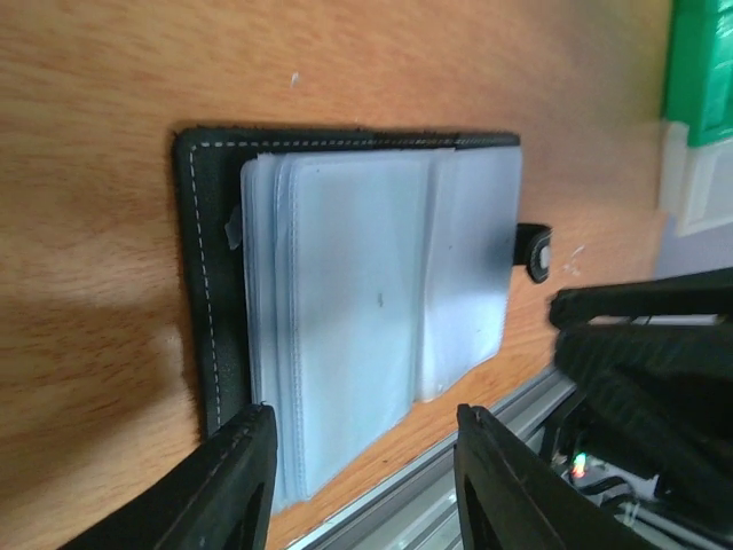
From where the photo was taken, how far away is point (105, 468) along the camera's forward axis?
0.09m

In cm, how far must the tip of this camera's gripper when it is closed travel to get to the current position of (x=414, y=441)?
11.0

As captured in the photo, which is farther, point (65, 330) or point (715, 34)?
point (715, 34)

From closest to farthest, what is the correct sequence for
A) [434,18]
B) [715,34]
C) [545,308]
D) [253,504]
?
[253,504], [434,18], [545,308], [715,34]

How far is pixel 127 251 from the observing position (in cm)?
8.7

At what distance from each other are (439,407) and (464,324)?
1.98 inches

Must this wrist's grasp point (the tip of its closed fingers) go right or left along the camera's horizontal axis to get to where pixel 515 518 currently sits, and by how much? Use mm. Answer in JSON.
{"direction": "right", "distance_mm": 22}

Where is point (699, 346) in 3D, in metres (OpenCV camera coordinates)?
(0.089, 0.020, 0.117)

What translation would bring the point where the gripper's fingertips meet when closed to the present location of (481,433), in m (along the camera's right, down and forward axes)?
(0.021, -0.004, -0.014)

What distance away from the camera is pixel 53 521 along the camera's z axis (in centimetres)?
8.8

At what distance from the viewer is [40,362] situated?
3.15 inches

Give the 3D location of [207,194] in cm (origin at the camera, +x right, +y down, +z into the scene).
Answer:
(-3.2, -1.6, 9.3)

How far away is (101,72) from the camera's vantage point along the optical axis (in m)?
0.08

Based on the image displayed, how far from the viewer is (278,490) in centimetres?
12.0

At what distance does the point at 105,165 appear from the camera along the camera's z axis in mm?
81

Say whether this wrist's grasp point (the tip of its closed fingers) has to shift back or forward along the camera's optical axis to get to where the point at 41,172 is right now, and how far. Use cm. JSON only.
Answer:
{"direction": "back", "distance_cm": 2.2}

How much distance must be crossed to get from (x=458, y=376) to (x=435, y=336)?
29 millimetres

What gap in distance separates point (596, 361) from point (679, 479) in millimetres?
40

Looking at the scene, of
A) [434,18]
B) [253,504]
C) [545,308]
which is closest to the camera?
[253,504]

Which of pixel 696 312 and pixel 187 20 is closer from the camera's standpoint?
pixel 187 20

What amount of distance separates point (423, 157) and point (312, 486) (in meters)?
0.10

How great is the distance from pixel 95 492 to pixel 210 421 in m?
0.03

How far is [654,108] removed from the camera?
1.275 feet

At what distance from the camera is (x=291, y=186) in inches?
3.93

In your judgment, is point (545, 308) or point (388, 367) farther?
point (545, 308)

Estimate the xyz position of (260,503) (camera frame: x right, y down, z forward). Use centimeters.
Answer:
(-2.1, 4.7, 9.0)

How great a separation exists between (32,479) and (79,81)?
73 millimetres
